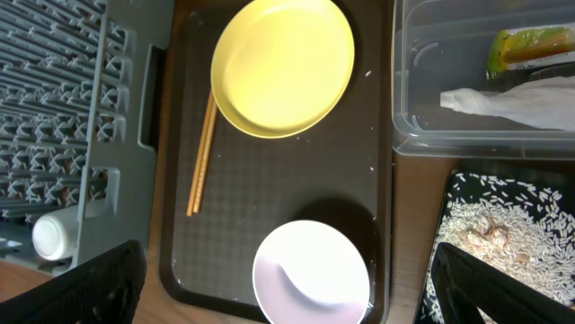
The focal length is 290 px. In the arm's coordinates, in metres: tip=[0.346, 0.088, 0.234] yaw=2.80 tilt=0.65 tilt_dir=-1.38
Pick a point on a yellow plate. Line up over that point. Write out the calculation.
Yellow plate: pixel (282, 63)
Going straight down, the gripper lands at: (364, 217)
Gap right in the image ≈ -0.095 m
Gap up in the image ≈ 0.188 m
Image right, in the arm's axes = (cos(yaw), sin(yaw)) = (cos(2.80), sin(2.80)) = (-0.942, 0.335)
Image up, in the arm's axes = (-sin(yaw), cos(yaw)) = (-0.335, -0.942)
Move = gap right * image right + gap up * image up = -0.095 * (-0.942, 0.335) + 0.188 * (-0.335, -0.942) = (0.027, -0.209) m
Target = tip + move = (0.346, 0.088) + (0.027, -0.209) = (0.373, -0.121) m
Length of the move = sqrt(0.027^2 + (-0.209)^2) = 0.211 m
Lined up before the move (within 0.02 m)? 0.211 >= 0.02, so no
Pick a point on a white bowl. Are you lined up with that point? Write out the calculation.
White bowl: pixel (310, 278)
Going straight down, the gripper lands at: (364, 217)
Gap right in the image ≈ -0.060 m
Gap up in the image ≈ -0.068 m
Image right, in the arm's axes = (cos(yaw), sin(yaw)) = (cos(2.80), sin(2.80)) = (-0.942, 0.335)
Image up, in the arm's axes = (-sin(yaw), cos(yaw)) = (-0.335, -0.942)
Move = gap right * image right + gap up * image up = -0.060 * (-0.942, 0.335) + (-0.068) * (-0.335, -0.942) = (0.079, 0.044) m
Target = tip + move = (0.346, 0.088) + (0.079, 0.044) = (0.425, 0.132) m
Length of the move = sqrt(0.079^2 + 0.044^2) = 0.090 m
Lined up (within 0.02 m)? 0.090 >= 0.02, so no
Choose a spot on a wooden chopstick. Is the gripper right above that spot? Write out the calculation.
Wooden chopstick: pixel (194, 202)
Going straight down, the gripper lands at: (364, 217)
Gap right in the image ≈ -0.223 m
Gap up in the image ≈ 0.014 m
Image right, in the arm's axes = (cos(yaw), sin(yaw)) = (cos(2.80), sin(2.80)) = (-0.942, 0.335)
Image up, in the arm's axes = (-sin(yaw), cos(yaw)) = (-0.335, -0.942)
Move = gap right * image right + gap up * image up = -0.223 * (-0.942, 0.335) + 0.014 * (-0.335, -0.942) = (0.205, -0.088) m
Target = tip + move = (0.346, 0.088) + (0.205, -0.088) = (0.551, 0.000) m
Length of the move = sqrt(0.205^2 + (-0.088)^2) = 0.223 m
Lined up (within 0.02 m)? 0.223 >= 0.02, so no
